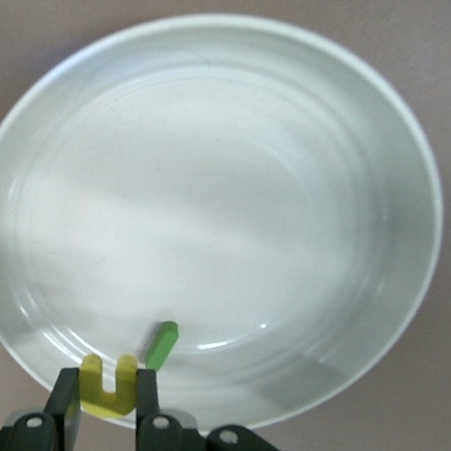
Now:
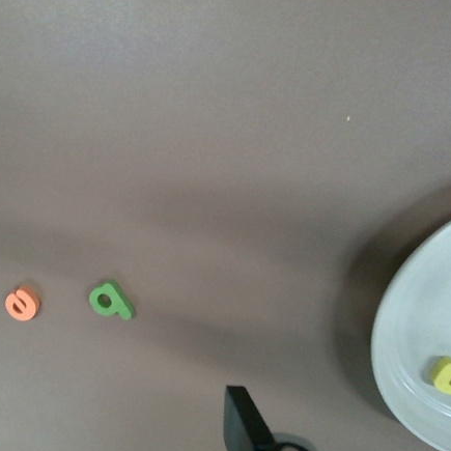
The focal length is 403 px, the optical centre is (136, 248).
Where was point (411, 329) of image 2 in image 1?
[51, 270]
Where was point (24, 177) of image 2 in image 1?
out of view
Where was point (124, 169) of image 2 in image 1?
out of view
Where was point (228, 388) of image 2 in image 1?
on the gripper
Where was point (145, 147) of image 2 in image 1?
out of view
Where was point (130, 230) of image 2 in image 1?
out of view
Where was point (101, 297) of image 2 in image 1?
out of view
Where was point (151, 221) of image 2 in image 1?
out of view
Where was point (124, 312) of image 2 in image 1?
out of view
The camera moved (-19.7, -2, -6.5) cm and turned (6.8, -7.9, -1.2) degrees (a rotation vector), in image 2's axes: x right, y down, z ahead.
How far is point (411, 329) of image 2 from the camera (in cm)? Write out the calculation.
Match in image 1: (51, 270)
Lens distortion: small
Corrected for the turn = (51, 270) rotated by (-6.8, 7.9, 1.2) degrees = (106, 316)
Disparity in x = 106 - 411 = -305 px
Pixels from centre = 106 - 136 = -30 px
Depth = (focal length * move right - pixels from centre * move ahead) / disparity = (403 * (-19.7) - (-30) * (-6.5)) / (-305) = (-7939.1 - 195) / (-305) = -8134.1 / (-305) = 26.7 cm
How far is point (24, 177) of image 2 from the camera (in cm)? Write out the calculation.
Match in image 1: out of view, so can't triangulate
Depth ~ 28.5 cm
